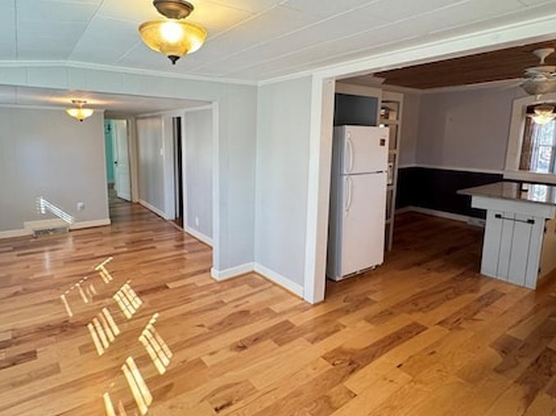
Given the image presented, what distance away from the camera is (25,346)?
2629 mm

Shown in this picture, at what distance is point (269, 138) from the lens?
378 cm

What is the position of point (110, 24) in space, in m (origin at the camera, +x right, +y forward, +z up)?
(-0.93, 1.77, 1.01)

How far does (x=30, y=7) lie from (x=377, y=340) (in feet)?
10.3

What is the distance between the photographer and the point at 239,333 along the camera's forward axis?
292 centimetres

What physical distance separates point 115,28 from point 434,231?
5809 mm

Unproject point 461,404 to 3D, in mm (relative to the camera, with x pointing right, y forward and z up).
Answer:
(1136, 2263, -1216)

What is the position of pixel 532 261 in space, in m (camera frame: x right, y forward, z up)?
(2.76, 3.89, -0.56)

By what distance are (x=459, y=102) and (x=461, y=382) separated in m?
5.65

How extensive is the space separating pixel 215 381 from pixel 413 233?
459 cm

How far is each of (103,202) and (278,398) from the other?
5.08 metres

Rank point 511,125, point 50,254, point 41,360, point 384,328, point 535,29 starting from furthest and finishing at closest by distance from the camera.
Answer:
point 511,125, point 50,254, point 384,328, point 41,360, point 535,29

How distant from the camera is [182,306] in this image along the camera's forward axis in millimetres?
3356

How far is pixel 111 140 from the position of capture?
986cm

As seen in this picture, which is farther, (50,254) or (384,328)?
(50,254)

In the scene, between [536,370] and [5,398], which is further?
[536,370]

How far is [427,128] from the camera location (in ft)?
23.2

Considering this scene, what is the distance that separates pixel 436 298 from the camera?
3658 mm

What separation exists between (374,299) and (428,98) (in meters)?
5.11

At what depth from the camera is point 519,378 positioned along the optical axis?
2.52 meters

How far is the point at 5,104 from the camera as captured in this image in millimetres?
4771

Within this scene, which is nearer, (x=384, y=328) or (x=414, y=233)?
(x=384, y=328)

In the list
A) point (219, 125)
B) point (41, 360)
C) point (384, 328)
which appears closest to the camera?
point (41, 360)
